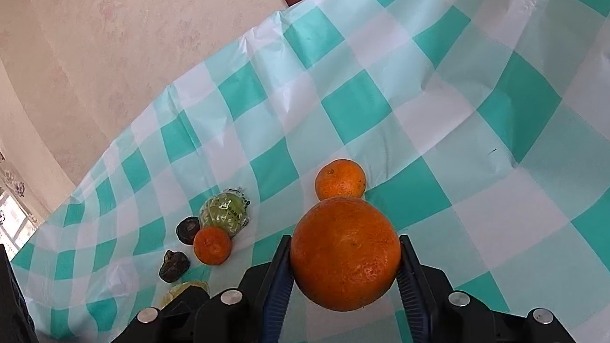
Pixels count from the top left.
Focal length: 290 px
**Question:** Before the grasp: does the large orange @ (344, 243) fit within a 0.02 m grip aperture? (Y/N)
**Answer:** N

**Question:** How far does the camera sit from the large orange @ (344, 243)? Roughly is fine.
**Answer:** 0.10 m

